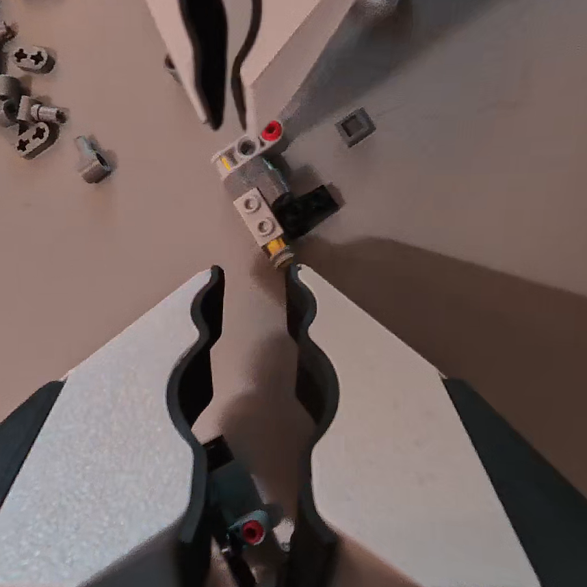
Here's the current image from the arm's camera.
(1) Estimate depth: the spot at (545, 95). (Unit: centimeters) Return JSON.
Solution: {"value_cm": 15.4}
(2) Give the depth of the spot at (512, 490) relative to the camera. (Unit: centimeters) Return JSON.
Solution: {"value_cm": 7.5}
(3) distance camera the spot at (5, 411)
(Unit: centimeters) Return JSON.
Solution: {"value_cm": 18.4}
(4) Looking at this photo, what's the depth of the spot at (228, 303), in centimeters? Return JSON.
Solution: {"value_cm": 16.9}
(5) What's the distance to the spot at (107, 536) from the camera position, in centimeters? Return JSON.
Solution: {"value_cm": 6.5}
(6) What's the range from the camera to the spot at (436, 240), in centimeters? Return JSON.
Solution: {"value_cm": 15.7}
